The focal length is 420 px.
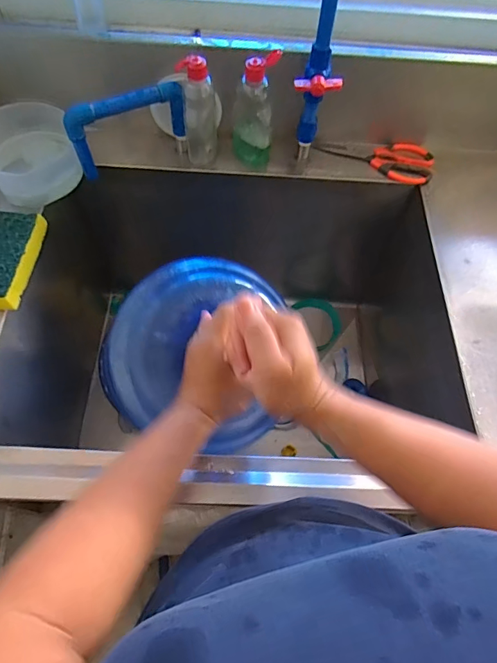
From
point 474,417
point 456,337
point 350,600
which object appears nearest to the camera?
point 350,600

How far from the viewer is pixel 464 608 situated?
0.589ft

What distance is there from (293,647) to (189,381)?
0.932 feet

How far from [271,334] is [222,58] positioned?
0.521 metres

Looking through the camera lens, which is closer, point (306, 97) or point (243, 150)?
point (306, 97)

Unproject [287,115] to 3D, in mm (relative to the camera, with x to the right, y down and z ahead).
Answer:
(63, -351, 687)

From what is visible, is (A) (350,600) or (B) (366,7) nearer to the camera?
(A) (350,600)

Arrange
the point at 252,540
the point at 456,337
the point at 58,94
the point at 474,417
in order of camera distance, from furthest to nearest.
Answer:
1. the point at 58,94
2. the point at 456,337
3. the point at 474,417
4. the point at 252,540

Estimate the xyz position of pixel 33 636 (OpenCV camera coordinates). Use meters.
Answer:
(-0.116, 0.165, 0.229)

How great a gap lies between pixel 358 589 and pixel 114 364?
0.389 m

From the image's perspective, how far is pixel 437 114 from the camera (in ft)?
2.383

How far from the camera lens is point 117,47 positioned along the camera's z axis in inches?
24.31

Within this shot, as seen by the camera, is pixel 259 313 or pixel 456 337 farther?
pixel 456 337

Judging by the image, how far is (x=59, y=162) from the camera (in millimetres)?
648

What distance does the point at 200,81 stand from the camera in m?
0.601

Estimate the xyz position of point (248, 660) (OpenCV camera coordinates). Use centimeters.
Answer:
(0.0, 13.0, 16.8)

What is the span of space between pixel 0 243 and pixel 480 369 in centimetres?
66.0

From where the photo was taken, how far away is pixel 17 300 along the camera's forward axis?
1.803ft

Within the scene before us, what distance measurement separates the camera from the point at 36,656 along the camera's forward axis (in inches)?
8.57

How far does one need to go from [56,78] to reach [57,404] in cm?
58.3

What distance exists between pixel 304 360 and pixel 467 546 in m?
0.160

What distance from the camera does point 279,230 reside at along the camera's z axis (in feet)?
3.279

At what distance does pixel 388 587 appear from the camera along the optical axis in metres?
0.196
